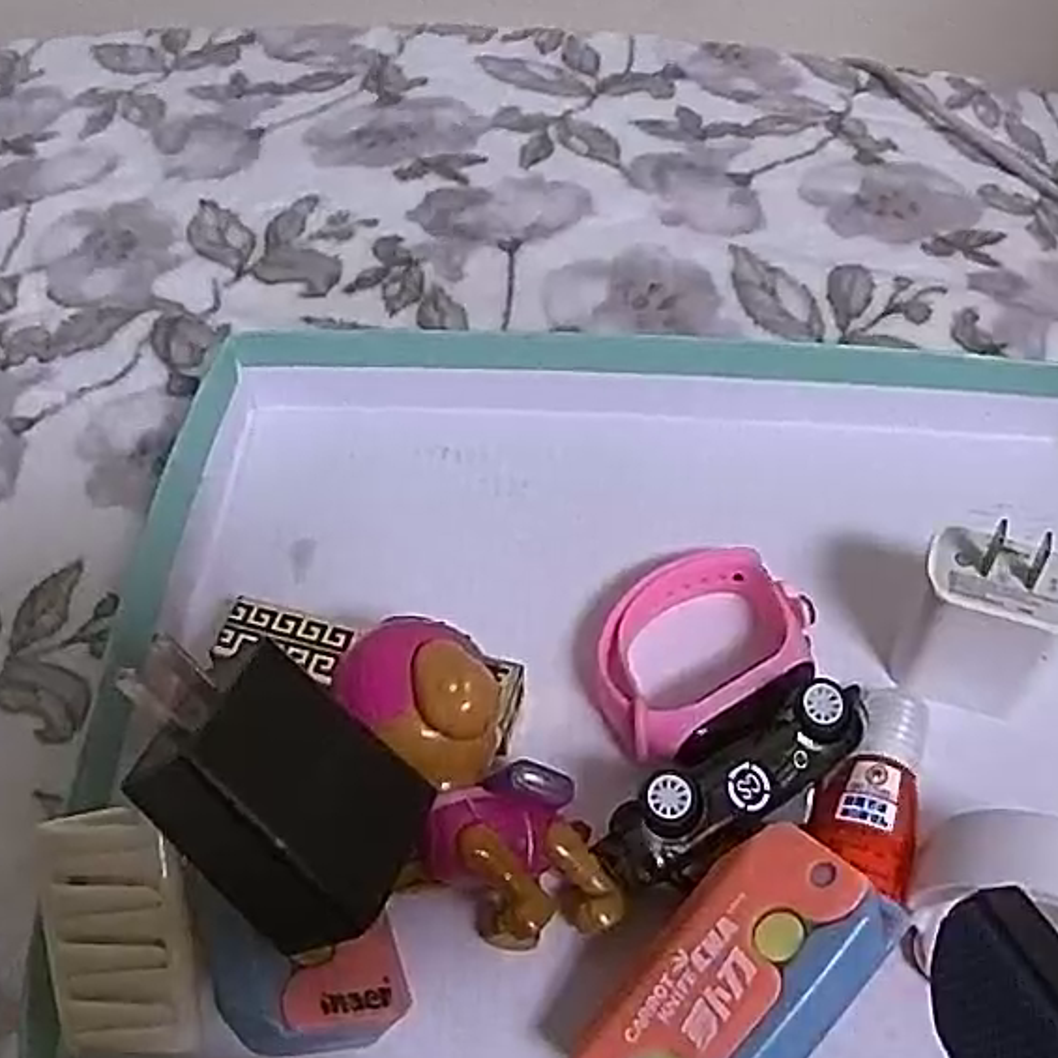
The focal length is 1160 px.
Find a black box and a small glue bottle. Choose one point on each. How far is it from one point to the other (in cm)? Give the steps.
Black box: pixel (285, 817), depth ≈ 21.0 cm
Small glue bottle: pixel (875, 798), depth ≈ 24.9 cm
Difference in the image plane ≈ 12.9 cm
Depth difference = 24.9 - 21.0 = 3.9 cm
Straight-line distance = √(difference in the image plane² + depth difference²) = √(12.9² + 3.9²) = 13.5 cm
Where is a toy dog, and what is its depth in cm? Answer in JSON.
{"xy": [444, 733], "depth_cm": 24.1}
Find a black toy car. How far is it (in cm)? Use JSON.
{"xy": [744, 779], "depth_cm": 24.3}
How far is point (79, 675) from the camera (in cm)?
31.3
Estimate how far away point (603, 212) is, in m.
0.425
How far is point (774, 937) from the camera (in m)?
0.217
